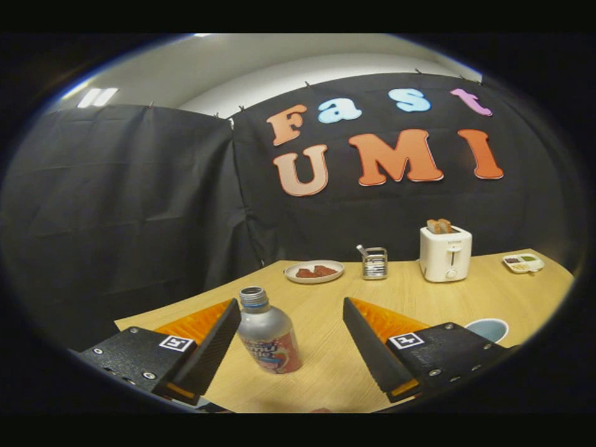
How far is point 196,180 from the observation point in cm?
115.7

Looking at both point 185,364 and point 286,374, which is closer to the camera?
point 185,364

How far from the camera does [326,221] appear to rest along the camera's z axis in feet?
3.488

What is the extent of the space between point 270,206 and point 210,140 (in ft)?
2.358

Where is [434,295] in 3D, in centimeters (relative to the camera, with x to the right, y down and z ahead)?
(34.8, 19.9, 39.5)

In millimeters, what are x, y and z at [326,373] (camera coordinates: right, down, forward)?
(48, 257, 223)

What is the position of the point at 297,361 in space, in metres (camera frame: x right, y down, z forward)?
(0.003, 0.234, 0.236)

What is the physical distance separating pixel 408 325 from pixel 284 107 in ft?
4.584

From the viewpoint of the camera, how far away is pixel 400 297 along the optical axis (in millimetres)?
446

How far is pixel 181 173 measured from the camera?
1.076 metres

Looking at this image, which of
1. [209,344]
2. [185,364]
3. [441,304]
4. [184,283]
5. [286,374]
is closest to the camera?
[185,364]

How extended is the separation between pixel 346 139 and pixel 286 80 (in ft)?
2.721

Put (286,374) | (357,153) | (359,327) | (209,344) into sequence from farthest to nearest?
1. (357,153)
2. (286,374)
3. (359,327)
4. (209,344)

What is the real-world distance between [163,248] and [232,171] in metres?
0.787

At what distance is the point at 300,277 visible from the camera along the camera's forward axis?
0.714m

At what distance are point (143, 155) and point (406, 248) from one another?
1.491m

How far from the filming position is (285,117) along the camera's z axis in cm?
112.6

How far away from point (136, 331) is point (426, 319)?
44.9 centimetres

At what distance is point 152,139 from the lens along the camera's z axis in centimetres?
89.8

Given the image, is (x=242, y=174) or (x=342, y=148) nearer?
(x=342, y=148)

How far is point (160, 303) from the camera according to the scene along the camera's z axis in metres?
0.902

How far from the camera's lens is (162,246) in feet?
3.158

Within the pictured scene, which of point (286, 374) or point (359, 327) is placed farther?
point (286, 374)
